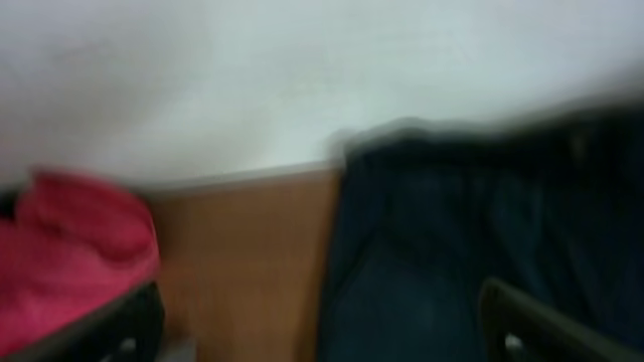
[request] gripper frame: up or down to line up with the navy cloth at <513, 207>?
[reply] down
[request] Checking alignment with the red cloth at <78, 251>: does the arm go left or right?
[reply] left
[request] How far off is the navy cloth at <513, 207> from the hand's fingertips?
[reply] 27.3 cm
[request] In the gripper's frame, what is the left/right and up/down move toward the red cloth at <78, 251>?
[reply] 21.4 cm left, 10.8 cm down
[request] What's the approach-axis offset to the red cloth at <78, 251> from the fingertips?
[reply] 15.7 cm
